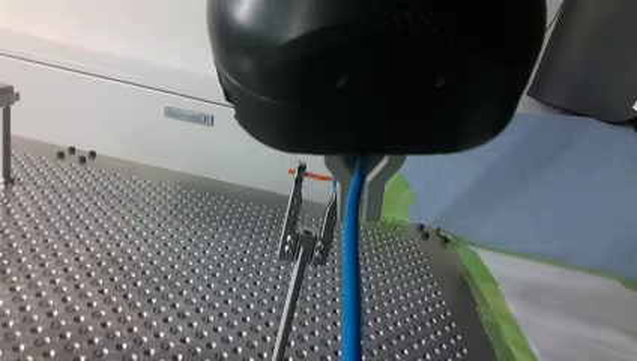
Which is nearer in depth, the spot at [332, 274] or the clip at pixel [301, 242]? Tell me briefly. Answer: The clip at pixel [301, 242] is closer to the camera.
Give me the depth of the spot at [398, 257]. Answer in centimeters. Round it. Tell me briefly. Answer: About 58 cm from the camera.
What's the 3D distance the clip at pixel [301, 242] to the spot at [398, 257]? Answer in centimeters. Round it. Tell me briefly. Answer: Close to 32 cm.
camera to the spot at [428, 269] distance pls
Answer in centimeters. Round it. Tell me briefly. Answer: Approximately 57 cm.
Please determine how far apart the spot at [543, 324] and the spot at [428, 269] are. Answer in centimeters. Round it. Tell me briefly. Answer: Roughly 14 cm.
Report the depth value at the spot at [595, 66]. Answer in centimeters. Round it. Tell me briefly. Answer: About 111 cm.
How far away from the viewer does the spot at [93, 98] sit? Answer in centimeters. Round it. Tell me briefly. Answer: Roughly 109 cm.
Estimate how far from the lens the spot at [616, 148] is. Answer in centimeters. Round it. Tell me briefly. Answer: Around 103 cm.
